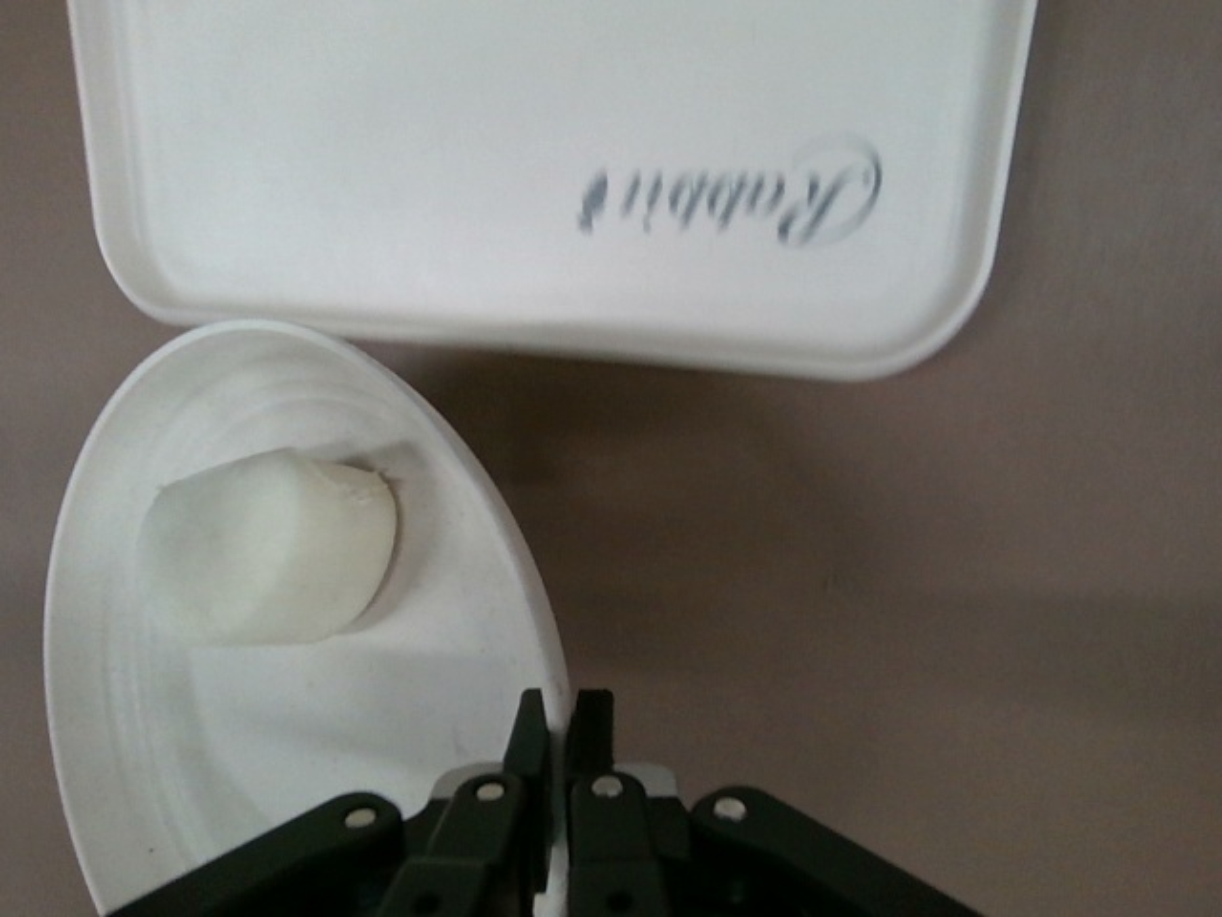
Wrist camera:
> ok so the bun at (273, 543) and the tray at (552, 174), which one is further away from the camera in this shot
tray
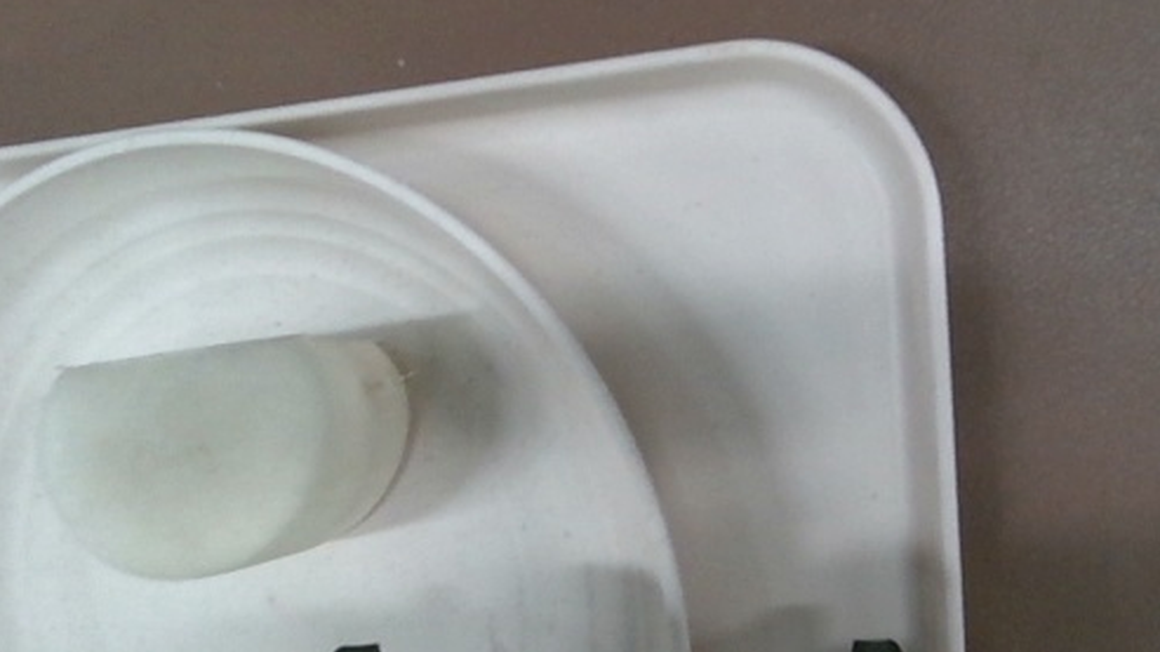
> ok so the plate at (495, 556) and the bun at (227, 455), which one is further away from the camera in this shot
plate
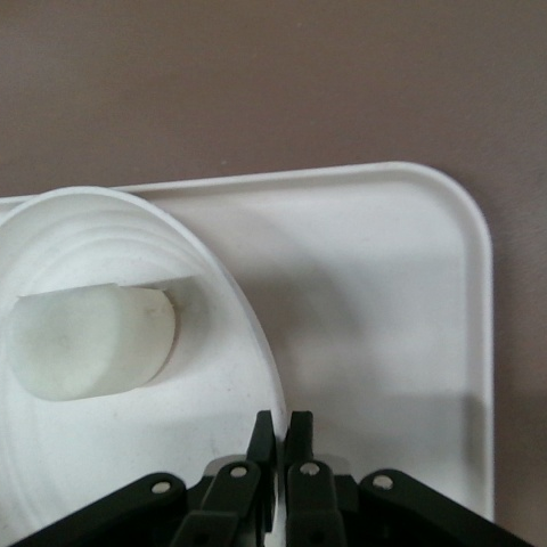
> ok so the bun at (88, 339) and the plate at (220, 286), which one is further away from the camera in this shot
plate
